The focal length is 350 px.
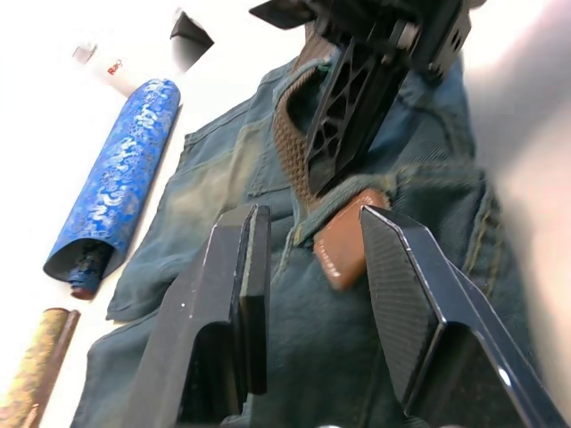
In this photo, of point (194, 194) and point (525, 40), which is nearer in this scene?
point (525, 40)

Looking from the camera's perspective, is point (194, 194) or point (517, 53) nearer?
point (517, 53)

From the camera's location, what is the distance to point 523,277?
12.4 centimetres

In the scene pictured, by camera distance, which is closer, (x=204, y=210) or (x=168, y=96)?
(x=204, y=210)

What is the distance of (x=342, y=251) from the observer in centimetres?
13.4

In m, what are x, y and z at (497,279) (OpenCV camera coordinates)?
(0.075, 0.023, 0.121)

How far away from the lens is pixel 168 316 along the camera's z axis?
0.059 metres

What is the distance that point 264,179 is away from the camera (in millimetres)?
296

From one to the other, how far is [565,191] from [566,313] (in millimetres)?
47

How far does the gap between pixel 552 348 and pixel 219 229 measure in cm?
11.2

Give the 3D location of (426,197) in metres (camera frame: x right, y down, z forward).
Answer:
(0.057, -0.006, 0.141)

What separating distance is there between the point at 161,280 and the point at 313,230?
190 mm

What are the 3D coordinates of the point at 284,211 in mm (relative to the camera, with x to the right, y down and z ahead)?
(0, -1, 251)

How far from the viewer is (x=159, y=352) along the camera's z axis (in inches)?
2.14

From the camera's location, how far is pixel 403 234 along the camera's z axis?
7.3 centimetres

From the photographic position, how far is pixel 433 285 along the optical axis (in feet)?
0.203

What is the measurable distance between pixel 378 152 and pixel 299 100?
7.2 cm

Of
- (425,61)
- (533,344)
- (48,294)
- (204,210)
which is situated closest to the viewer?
(533,344)

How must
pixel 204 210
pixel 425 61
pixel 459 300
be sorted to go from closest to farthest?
pixel 459 300 → pixel 425 61 → pixel 204 210

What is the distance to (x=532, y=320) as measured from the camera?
11.7 centimetres

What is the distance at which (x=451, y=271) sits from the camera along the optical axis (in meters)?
0.065

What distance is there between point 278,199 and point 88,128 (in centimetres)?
61.0

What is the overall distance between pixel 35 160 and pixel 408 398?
0.725 metres
